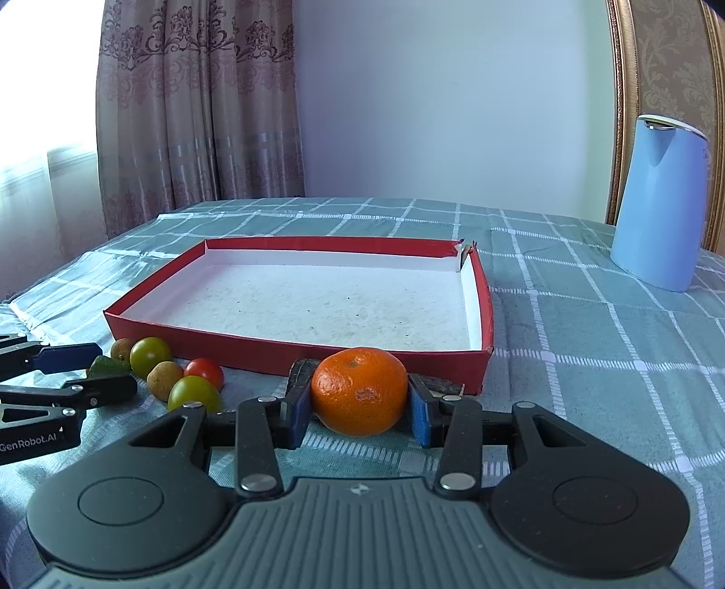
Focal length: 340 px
The camera is separated from the surface at (359, 244) by thirty-eight centimetres.
Looking through the camera, the surface at (190, 334) is about twenty-two centimetres away.
Between the tablecloth seen at (589, 363) and the surface at (237, 35), the one that comes first in depth is the tablecloth seen at (589, 363).
The surface at (431, 208) sits sixty-four centimetres from the camera.
